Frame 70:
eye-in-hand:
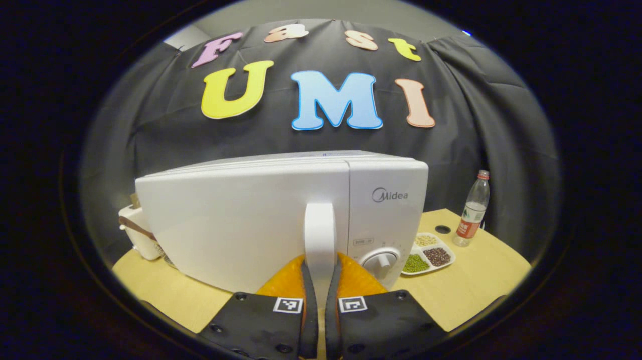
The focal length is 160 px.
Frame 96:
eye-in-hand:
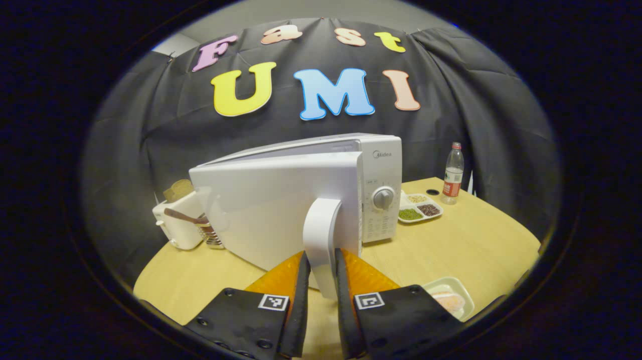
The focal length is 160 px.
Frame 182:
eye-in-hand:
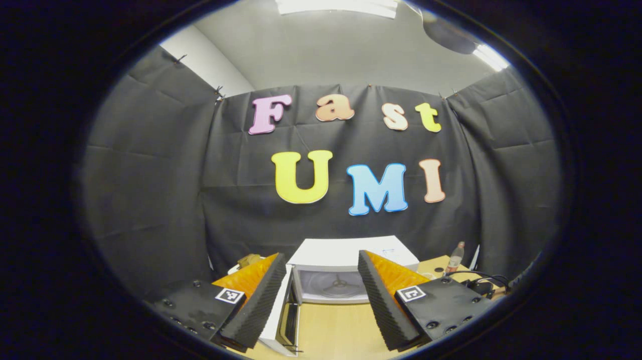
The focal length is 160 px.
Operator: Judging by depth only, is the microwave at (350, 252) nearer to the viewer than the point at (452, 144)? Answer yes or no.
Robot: yes
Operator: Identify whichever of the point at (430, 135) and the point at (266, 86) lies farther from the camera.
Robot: That would be the point at (266, 86).
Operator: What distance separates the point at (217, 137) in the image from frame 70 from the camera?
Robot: The camera is 513 millimeters from the point at (217, 137) in the image from frame 70.
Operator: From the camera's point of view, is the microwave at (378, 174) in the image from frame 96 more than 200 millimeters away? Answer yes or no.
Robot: yes
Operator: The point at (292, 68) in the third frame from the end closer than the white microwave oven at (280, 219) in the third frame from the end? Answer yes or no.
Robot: no
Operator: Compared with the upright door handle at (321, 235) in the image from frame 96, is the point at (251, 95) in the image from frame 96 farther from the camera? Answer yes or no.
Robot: yes
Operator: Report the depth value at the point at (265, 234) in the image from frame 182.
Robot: The camera is 826 millimeters from the point at (265, 234) in the image from frame 182.
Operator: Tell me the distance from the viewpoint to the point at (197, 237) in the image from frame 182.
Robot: It's about 690 millimeters away.
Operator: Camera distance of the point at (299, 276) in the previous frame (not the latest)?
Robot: Depth: 94 millimeters.
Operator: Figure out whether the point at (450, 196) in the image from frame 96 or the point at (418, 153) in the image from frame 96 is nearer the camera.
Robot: It looks like the point at (450, 196) in the image from frame 96 is nearer.
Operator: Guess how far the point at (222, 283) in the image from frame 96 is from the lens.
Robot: The point at (222, 283) in the image from frame 96 sits about 245 millimeters away.
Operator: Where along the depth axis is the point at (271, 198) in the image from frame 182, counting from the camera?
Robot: Approximately 863 millimeters.
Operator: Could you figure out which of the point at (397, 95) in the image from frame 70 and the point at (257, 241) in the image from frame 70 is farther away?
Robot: I think the point at (397, 95) in the image from frame 70.
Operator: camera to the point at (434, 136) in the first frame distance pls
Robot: Somewhere near 584 millimeters.
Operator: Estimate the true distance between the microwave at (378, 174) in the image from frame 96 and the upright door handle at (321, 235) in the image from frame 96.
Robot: Around 207 millimeters.
